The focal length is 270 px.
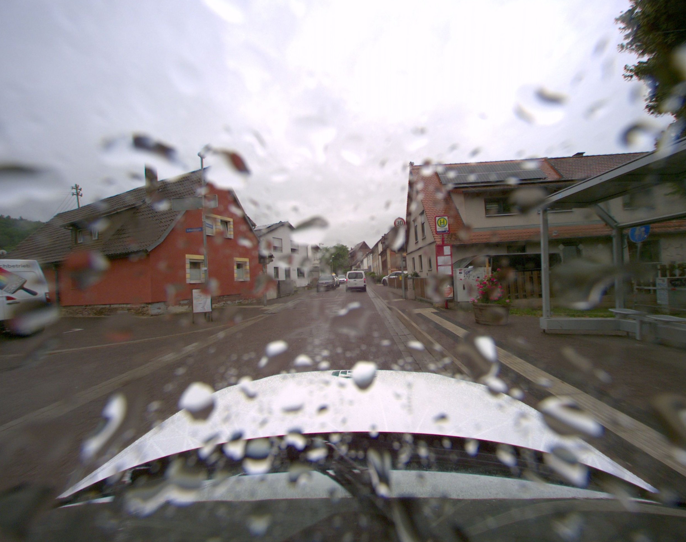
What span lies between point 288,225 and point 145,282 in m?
19.8

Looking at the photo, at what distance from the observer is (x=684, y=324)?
365cm

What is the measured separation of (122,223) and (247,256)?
6621mm

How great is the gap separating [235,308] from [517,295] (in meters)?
12.6

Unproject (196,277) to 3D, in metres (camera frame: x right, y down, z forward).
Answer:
(-7.57, 0.34, 14.18)

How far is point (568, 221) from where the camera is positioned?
1317 centimetres

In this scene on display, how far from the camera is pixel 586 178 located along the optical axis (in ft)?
12.9

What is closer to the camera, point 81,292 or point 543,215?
point 543,215

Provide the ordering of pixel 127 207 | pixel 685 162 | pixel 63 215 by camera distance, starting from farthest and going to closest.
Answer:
pixel 63 215
pixel 127 207
pixel 685 162

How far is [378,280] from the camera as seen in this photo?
4067 centimetres

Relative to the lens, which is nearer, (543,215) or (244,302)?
(543,215)

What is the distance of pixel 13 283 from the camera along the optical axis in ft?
28.3

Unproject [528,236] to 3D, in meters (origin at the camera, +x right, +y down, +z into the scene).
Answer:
(8.99, -1.62, 12.74)

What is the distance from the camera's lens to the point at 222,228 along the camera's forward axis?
15738 millimetres

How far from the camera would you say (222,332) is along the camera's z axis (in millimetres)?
8008

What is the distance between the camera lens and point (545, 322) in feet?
16.3

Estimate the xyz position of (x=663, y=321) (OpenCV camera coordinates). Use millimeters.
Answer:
(4782, 740, 3883)

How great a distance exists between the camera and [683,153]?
9.97 ft

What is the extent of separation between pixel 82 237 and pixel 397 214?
55.3 feet

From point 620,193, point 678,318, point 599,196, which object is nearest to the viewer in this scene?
point 678,318

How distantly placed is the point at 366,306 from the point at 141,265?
10.1m

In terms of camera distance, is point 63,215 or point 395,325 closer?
point 395,325

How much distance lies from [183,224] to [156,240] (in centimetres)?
169
